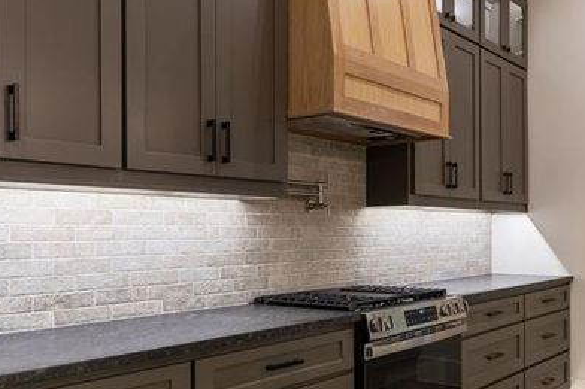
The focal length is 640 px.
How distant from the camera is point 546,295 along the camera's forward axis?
387 centimetres

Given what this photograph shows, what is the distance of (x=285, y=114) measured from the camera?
8.96ft

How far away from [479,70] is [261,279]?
6.46 ft

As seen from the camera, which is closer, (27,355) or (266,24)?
(27,355)

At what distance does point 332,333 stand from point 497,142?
2246 millimetres

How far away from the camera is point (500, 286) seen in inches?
138

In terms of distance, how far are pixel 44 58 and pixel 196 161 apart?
0.56 meters

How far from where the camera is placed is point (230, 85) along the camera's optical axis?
2.54m

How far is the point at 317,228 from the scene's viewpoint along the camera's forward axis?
3.30 meters

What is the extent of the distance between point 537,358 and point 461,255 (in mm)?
891

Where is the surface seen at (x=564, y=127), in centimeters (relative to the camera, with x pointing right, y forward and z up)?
(192, 426, 49)

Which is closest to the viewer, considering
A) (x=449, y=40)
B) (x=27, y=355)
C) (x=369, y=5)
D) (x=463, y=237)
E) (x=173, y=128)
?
(x=27, y=355)

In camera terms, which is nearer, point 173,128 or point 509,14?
point 173,128

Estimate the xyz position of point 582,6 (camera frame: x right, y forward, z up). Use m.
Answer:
(2.01, 4.19, 1.32)

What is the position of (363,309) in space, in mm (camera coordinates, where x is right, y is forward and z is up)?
(290, 2555, -464)

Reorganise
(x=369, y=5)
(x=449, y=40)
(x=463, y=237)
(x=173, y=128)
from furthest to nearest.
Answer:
1. (x=463, y=237)
2. (x=449, y=40)
3. (x=369, y=5)
4. (x=173, y=128)

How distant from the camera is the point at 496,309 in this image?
11.2 ft

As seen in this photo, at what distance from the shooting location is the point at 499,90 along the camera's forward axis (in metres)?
4.12

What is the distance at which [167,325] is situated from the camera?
232 centimetres

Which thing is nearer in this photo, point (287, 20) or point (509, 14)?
point (287, 20)

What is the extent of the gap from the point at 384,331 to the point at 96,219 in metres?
1.14

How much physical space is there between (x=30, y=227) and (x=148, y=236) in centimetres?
43

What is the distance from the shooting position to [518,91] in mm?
4353
